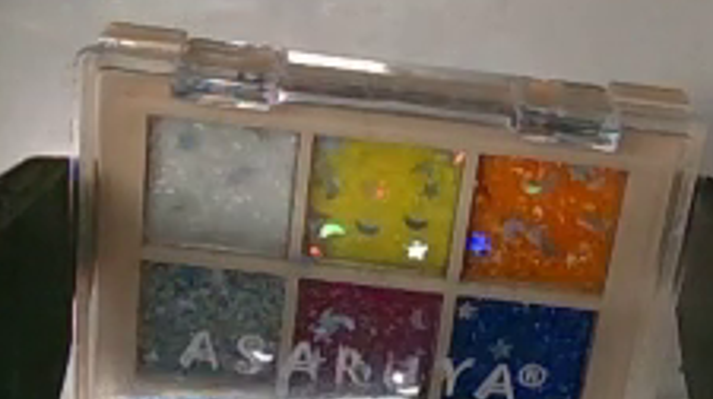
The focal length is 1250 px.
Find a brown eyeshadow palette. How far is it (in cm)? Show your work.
Position in the image: (381, 283)
Opposite edges: (84, 288), (654, 350)
Size in pixels = √((654 - 84)² + (350 - 288)²) = 573 px
Actual size ≈ 6.7 cm
Depth = focal length · actual size / size in pixels = 1250 · 6.7 / 573 = 14.6 cm
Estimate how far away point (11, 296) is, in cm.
12.2
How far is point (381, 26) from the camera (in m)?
0.308
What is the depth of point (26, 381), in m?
0.128
